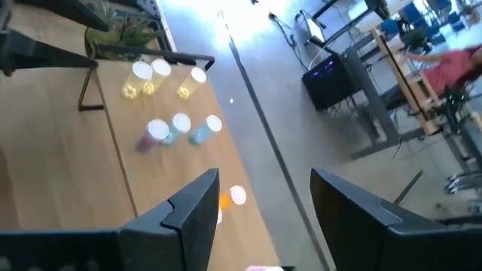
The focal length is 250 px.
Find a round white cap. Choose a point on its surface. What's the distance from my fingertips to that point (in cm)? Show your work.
Where the fingertips would meet: at (269, 177), depth ~ 10.9 cm
Round white cap: at (141, 68), depth ~ 31.7 cm
Ahead = object depth - fingertip depth = 31.7 - 10.9 = 20.8 cm
Right of the fingertips ~ -14.7 cm
Down from the fingertips ~ -10.7 cm
Distance = sqrt(ahead**2 + right**2 + down**2) = sqrt(20.8**2 + (-14.7)**2 + (-10.7)**2) = 27.6 cm
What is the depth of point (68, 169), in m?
0.398
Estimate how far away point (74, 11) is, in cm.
26.3
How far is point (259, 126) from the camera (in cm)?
206.7
